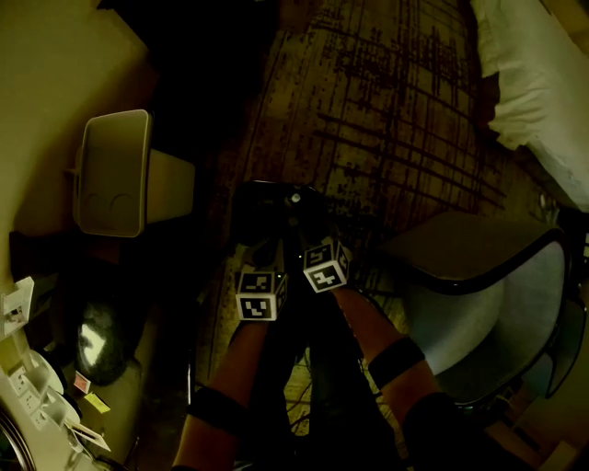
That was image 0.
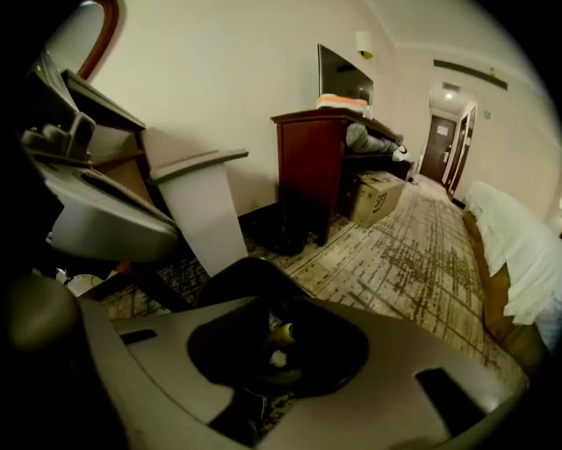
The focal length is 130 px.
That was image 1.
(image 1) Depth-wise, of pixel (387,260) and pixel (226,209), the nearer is pixel (226,209).
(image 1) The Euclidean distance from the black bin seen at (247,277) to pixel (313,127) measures 65cm.
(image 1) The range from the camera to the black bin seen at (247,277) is 37cm.
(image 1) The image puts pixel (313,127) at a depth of 50cm.
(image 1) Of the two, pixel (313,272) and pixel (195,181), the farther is pixel (313,272).
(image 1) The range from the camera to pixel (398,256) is 68cm.
